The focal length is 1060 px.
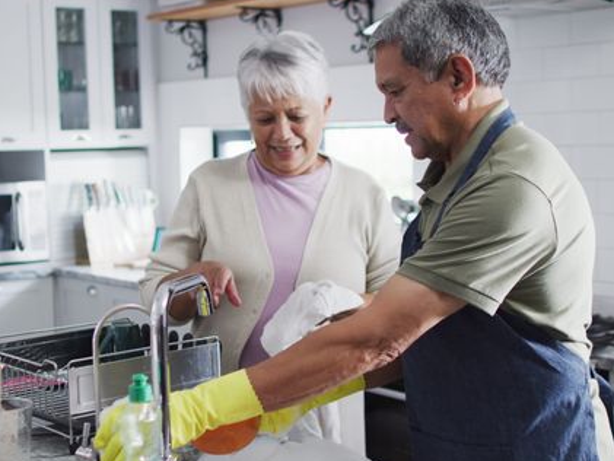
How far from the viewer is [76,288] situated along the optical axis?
16.8 ft

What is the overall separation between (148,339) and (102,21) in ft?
11.6

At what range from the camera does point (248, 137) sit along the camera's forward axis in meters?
5.28

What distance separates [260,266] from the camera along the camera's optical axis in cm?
247

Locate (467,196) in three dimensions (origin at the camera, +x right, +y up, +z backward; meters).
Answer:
(0.25, 0.05, -1.68)

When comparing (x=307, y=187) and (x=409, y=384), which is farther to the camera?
(x=307, y=187)

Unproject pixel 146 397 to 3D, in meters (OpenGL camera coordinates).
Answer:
(-0.22, -0.23, -1.46)

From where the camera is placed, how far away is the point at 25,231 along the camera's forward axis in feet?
16.8

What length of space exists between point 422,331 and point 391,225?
953 mm

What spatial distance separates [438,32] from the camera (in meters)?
1.72

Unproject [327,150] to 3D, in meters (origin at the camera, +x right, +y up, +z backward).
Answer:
(0.09, 0.36, -4.85)

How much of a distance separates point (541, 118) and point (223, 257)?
1.64 meters

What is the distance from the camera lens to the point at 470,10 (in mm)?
1756

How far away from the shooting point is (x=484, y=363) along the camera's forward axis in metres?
1.77

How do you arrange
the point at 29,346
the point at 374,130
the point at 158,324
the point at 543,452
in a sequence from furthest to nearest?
the point at 374,130 → the point at 29,346 → the point at 543,452 → the point at 158,324

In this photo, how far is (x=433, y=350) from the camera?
1.82 metres

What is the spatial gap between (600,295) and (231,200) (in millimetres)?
1592

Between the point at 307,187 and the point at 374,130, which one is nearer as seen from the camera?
the point at 307,187

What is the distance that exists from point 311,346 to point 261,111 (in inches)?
36.3

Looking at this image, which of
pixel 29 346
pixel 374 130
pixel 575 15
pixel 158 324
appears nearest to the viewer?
pixel 158 324

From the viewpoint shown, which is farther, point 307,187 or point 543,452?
point 307,187

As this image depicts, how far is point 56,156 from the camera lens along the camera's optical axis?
5310mm

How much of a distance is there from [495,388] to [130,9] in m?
4.09
